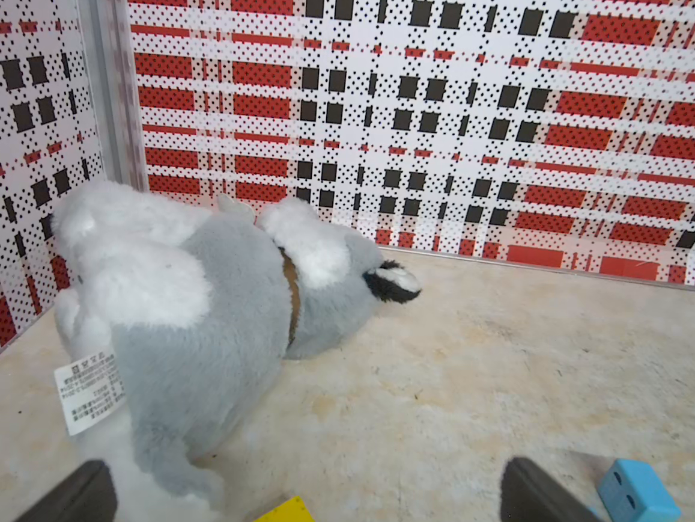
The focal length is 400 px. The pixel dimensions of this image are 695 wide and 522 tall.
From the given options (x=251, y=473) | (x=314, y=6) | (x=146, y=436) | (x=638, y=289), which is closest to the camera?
(x=146, y=436)

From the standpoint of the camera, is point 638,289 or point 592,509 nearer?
point 592,509

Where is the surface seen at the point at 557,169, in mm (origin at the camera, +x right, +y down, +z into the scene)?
(244, -101, 506)

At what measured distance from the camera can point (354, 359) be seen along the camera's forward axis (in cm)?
33.0

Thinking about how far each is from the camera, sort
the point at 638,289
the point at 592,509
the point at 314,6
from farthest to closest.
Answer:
the point at 638,289
the point at 314,6
the point at 592,509

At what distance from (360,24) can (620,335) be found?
1.253ft

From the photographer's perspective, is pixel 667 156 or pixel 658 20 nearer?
pixel 658 20

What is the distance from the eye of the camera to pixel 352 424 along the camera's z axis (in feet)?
0.91

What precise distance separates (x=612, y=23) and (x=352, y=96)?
0.862 ft

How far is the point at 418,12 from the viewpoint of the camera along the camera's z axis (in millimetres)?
422

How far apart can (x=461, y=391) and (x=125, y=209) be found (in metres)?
0.26

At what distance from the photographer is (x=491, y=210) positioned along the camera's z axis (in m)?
0.54

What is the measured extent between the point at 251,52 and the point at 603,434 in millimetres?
453

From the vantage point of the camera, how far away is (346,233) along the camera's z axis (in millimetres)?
311

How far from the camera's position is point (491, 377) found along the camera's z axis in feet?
1.10

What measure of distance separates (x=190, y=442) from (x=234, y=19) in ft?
1.30

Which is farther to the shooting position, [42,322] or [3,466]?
[42,322]

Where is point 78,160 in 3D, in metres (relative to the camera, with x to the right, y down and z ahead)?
(-0.295, -0.103, 0.410)

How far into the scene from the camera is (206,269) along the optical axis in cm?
21.9

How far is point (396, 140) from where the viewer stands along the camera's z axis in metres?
0.49

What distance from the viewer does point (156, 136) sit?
0.48m

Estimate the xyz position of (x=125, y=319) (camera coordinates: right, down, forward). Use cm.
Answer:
(-10.1, 2.5, 17.4)

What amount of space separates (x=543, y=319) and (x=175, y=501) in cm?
36.5
